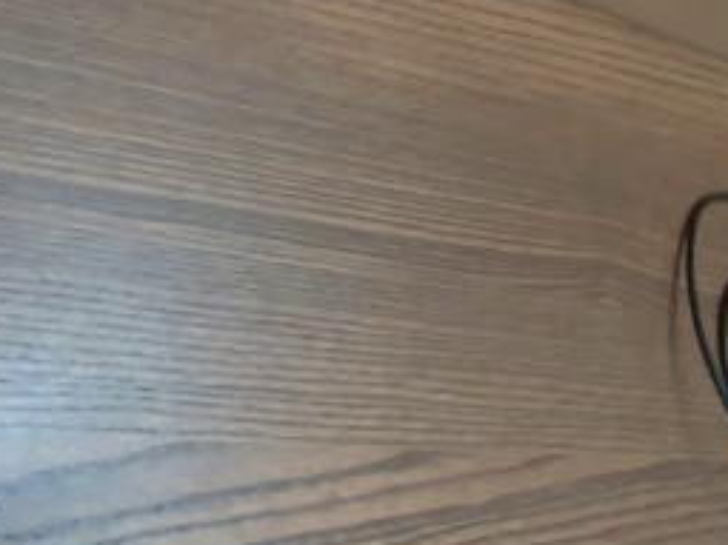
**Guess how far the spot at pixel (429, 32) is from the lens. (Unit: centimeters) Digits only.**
46

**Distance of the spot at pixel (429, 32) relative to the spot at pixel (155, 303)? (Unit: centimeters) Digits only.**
20

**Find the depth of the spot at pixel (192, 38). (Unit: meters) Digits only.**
0.39

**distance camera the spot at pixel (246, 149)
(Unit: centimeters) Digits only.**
39

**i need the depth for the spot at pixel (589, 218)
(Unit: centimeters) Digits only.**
48

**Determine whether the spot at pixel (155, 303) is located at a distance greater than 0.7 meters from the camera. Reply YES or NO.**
NO.

